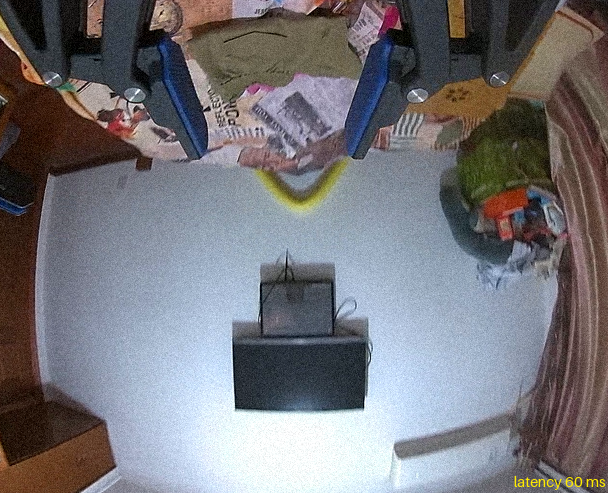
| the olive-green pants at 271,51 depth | 0.5 m |
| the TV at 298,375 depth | 1.5 m |
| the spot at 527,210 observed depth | 1.3 m |
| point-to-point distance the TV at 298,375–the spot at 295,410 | 0.2 m |
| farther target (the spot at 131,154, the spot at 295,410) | the spot at 131,154 |
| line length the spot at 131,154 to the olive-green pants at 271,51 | 1.8 m |
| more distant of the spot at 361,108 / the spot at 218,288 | the spot at 218,288 |
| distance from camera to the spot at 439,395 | 1.5 m |
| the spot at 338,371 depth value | 1.5 m |
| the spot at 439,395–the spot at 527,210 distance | 1.2 m |
